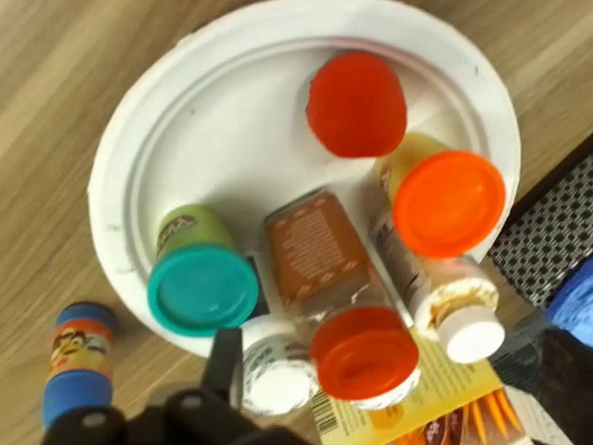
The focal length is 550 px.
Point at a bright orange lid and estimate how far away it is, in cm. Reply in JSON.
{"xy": [449, 203], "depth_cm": 24.3}
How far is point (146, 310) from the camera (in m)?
0.293
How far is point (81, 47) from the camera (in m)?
0.226
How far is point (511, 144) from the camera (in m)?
0.276
